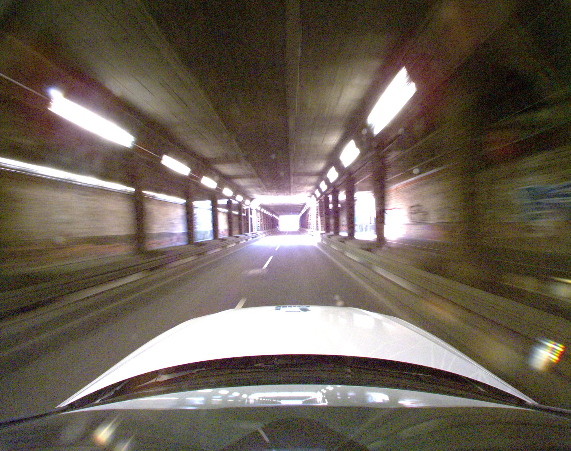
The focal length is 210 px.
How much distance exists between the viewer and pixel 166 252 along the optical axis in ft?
25.2

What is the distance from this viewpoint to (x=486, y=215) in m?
3.27

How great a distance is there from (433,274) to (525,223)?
286 inches

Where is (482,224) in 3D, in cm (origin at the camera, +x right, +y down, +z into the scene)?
(293, 1, 325)

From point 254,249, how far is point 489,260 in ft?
41.7

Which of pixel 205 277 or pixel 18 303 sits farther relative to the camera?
pixel 205 277

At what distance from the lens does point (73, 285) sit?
14.0 feet

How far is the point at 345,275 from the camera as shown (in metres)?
6.59

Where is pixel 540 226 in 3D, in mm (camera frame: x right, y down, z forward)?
(8872, 78, 7563)

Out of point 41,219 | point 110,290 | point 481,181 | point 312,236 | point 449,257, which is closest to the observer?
point 481,181

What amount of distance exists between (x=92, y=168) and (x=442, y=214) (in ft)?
61.6

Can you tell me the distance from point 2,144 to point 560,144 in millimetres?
14168

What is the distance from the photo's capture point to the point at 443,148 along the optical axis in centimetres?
357

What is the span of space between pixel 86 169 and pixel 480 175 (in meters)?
14.7

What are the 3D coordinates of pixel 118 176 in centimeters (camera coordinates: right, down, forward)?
(-963, -264, 1205)

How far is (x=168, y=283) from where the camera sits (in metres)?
6.36

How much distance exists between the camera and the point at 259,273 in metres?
7.00

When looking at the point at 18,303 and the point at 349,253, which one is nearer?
the point at 18,303

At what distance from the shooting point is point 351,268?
22.7ft

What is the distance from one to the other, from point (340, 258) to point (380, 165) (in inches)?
151

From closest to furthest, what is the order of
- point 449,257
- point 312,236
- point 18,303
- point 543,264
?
point 18,303 → point 543,264 → point 449,257 → point 312,236

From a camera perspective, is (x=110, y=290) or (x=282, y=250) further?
(x=282, y=250)

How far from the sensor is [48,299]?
3.73 meters
